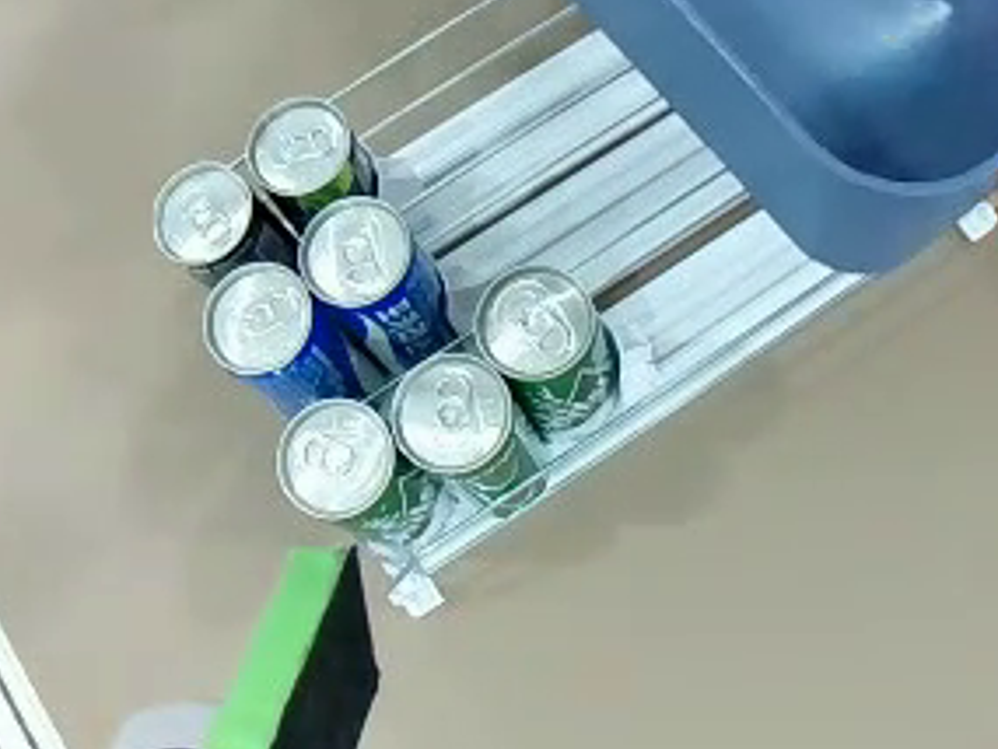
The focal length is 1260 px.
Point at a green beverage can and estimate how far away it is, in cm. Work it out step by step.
Position in the image: (541, 334)
Opposite edges: (503, 377), (597, 316)
Size in the image = √((597 − 503)² + (377 − 316)²) = 112 px
Physical size ≈ 4.8 cm
Distance from the camera = focal length × physical size / size in the image = 1260 × 4.8 / 112 = 54.0 cm
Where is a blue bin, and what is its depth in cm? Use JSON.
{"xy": [870, 61], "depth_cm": 47.2}
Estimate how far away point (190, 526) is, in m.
0.643
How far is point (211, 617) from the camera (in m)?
0.625
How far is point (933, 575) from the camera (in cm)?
62.6
